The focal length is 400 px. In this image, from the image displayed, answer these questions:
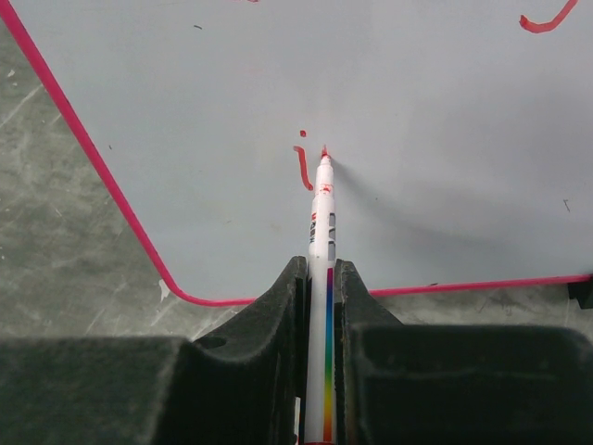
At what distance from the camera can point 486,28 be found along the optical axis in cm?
14.3

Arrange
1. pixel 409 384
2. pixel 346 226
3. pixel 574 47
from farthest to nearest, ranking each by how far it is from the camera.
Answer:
pixel 346 226
pixel 574 47
pixel 409 384

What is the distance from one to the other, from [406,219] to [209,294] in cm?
13.7

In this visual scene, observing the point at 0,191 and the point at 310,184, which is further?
the point at 0,191

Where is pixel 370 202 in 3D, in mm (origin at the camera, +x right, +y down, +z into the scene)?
(39, -10, 207)

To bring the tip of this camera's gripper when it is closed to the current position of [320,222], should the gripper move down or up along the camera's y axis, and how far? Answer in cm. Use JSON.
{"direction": "up", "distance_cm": 1.8}

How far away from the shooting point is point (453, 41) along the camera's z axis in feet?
0.483

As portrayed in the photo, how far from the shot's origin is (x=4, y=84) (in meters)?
0.345

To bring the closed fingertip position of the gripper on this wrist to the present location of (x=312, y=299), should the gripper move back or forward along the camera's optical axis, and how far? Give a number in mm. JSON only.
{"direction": "back", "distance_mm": 23}

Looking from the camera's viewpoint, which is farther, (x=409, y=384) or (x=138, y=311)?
(x=138, y=311)

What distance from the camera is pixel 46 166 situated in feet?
1.085

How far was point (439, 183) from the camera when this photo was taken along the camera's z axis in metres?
0.195

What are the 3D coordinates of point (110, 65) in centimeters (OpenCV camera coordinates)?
(-7.3, -6.2, 16.7)

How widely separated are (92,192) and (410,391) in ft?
1.102

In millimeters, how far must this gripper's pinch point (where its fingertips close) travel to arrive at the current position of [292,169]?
66

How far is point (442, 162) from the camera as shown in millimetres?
186

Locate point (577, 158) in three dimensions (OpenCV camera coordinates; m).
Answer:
(0.136, -0.031, 0.179)

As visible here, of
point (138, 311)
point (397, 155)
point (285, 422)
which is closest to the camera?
point (285, 422)

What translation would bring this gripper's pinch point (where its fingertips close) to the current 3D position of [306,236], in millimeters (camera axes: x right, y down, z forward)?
(-5, -10, 80)

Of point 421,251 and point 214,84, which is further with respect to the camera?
point 421,251

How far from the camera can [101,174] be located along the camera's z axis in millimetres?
206

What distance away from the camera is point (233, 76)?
0.166 m

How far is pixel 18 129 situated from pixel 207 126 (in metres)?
0.238

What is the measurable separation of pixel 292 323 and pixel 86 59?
13.6cm

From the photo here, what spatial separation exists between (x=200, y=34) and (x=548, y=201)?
18.4 cm

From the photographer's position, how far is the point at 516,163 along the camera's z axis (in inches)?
7.24

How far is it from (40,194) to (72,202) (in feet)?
0.088
